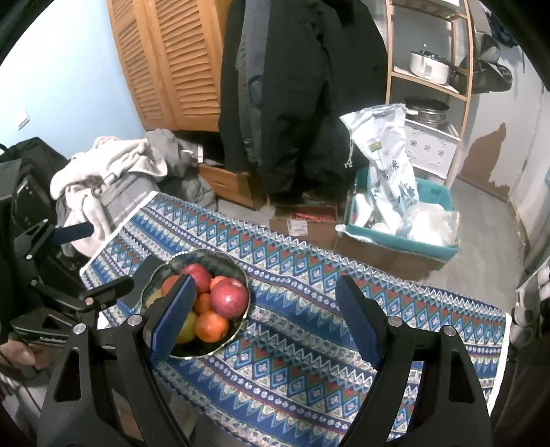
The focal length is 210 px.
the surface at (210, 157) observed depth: 110.2 cm.
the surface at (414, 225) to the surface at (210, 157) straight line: 101.1 cm.
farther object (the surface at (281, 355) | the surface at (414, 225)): The surface at (414, 225).
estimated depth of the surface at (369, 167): 49.6 cm.
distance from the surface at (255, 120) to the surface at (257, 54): 20.1 cm.
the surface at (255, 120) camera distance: 56.5 cm.
